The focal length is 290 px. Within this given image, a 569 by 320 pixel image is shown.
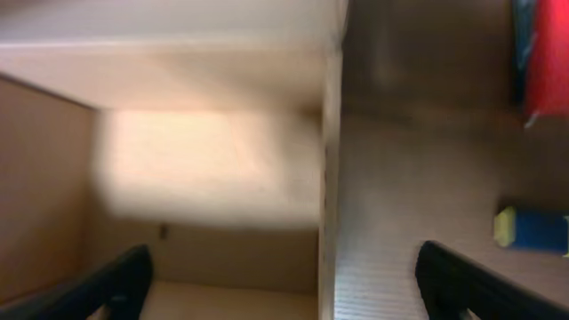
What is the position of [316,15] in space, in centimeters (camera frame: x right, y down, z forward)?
(1.5, -6.3, 12.6)

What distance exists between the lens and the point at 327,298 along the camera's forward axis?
11.4 cm

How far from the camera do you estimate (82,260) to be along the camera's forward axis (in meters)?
0.228

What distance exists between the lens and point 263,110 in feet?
0.721

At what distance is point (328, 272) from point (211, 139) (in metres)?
0.147

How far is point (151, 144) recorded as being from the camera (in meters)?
0.231

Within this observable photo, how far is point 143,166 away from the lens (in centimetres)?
23.1

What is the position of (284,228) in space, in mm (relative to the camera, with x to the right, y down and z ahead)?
(2, 51, 212)

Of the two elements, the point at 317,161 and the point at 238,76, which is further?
the point at 317,161

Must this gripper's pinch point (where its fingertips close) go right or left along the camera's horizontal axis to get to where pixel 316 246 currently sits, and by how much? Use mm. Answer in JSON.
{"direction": "right", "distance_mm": 25}

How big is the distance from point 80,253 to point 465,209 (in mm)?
290

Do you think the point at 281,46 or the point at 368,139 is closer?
the point at 281,46

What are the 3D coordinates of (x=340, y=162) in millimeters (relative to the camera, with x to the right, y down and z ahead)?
(42, 2, 211)

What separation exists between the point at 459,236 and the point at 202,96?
19.9 centimetres

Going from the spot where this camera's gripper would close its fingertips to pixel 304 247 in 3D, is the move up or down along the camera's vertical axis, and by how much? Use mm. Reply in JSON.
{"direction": "down", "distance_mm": 29}

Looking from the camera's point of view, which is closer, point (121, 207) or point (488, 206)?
point (488, 206)

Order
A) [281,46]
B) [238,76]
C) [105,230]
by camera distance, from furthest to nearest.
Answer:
[105,230] → [238,76] → [281,46]

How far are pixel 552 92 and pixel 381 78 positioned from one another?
0.323 ft

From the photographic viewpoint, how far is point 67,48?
141mm

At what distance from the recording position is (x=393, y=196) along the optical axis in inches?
8.02

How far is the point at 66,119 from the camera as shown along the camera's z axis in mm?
202

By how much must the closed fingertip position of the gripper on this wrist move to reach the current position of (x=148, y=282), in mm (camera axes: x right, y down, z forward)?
(-44, 6, 0)

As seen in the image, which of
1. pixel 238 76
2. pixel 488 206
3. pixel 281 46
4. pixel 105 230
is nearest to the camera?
pixel 281 46

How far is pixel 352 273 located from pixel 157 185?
161 mm

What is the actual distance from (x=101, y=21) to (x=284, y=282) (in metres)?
0.194

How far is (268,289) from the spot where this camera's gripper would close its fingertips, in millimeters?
129

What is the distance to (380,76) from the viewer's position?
0.213 meters
